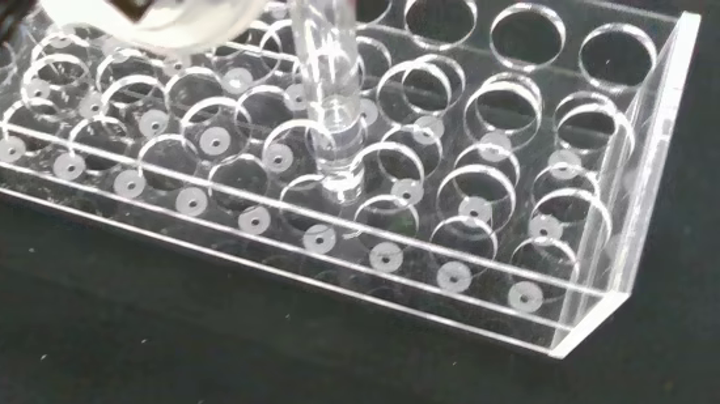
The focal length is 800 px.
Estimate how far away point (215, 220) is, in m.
0.280
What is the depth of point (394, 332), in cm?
26.7
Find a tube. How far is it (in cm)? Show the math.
Pixel: (327, 92)
Endpoints: (306, 104), (360, 97)
Span in pixels = sqrt((360 - 306)**2 + (104 - 97)**2) = 54 px
Physical span ~ 1.6 cm
Depth = focal length * physical span / span in pixels = 800 * 1.6 / 54 = 23.7 cm
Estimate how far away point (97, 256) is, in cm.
28.2
